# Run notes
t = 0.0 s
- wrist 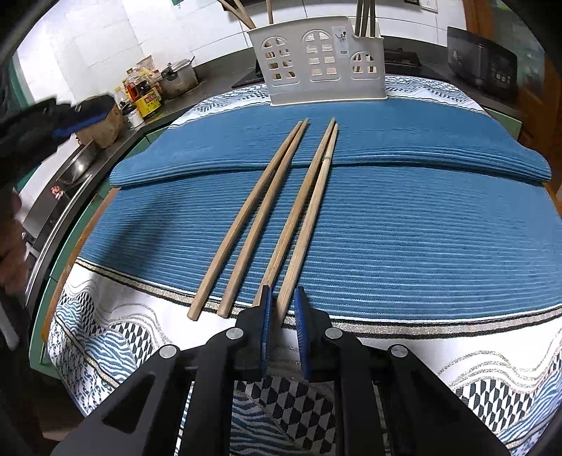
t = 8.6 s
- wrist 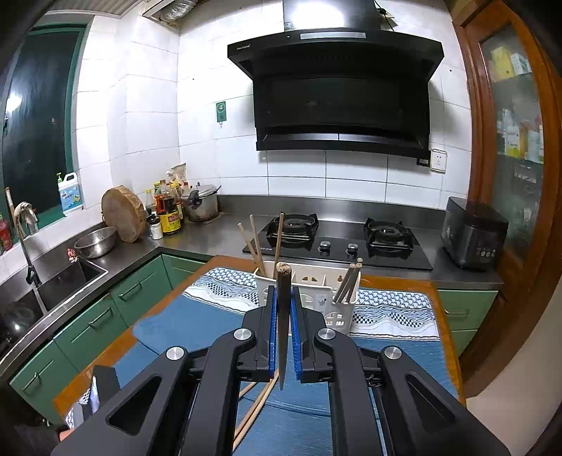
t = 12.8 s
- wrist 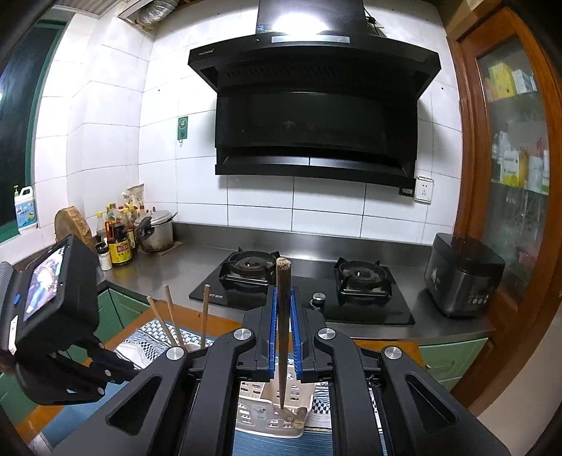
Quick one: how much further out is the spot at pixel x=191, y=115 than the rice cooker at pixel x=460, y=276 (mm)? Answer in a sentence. The depth gap between the rice cooker at pixel x=460, y=276 and the farther spot at pixel x=191, y=115 is 454 mm.
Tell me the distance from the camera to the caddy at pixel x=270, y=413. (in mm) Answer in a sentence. The camera sees the caddy at pixel x=270, y=413 at a depth of 209 mm.
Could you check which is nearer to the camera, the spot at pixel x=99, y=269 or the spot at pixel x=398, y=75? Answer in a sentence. From the camera's viewpoint, the closer of the spot at pixel x=99, y=269 and the spot at pixel x=398, y=75 is the spot at pixel x=398, y=75.
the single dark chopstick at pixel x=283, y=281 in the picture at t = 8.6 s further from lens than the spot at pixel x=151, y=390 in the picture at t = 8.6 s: yes
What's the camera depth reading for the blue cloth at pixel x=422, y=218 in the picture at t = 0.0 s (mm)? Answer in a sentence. The blue cloth at pixel x=422, y=218 in the picture at t = 0.0 s appears at a camera distance of 138 mm.
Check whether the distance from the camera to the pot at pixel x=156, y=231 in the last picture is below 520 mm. no
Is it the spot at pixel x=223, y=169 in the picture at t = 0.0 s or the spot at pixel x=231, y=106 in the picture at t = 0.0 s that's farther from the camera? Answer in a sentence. Checking the spot at pixel x=223, y=169 in the picture at t = 0.0 s against the spot at pixel x=231, y=106 in the picture at t = 0.0 s, the farther from the camera turns out to be the spot at pixel x=231, y=106 in the picture at t = 0.0 s.
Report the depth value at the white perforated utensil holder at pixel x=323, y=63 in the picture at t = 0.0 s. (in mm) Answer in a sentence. The white perforated utensil holder at pixel x=323, y=63 in the picture at t = 0.0 s has a depth from the camera of 228 mm.
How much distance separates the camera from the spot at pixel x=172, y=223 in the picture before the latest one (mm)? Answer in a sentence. The distance from the camera to the spot at pixel x=172, y=223 in the picture before the latest one is 1045 mm.
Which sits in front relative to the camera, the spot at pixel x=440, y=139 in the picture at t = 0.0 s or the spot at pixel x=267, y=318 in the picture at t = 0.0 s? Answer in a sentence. Of the spot at pixel x=267, y=318 in the picture at t = 0.0 s and the spot at pixel x=440, y=139 in the picture at t = 0.0 s, the one nearer the lens is the spot at pixel x=267, y=318 in the picture at t = 0.0 s.
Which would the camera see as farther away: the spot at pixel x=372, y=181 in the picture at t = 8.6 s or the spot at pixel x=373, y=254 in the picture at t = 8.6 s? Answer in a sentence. Of the spot at pixel x=372, y=181 in the picture at t = 8.6 s and the spot at pixel x=373, y=254 in the picture at t = 8.6 s, the camera is farther from the spot at pixel x=372, y=181 in the picture at t = 8.6 s.
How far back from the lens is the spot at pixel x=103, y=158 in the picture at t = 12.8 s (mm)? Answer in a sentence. Looking through the camera, the spot at pixel x=103, y=158 in the picture at t = 12.8 s is about 812 mm away.
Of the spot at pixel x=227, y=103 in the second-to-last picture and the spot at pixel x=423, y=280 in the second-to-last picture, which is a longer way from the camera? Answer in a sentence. Comparing the spot at pixel x=423, y=280 in the second-to-last picture and the spot at pixel x=227, y=103 in the second-to-last picture, the more distant object is the spot at pixel x=227, y=103 in the second-to-last picture.
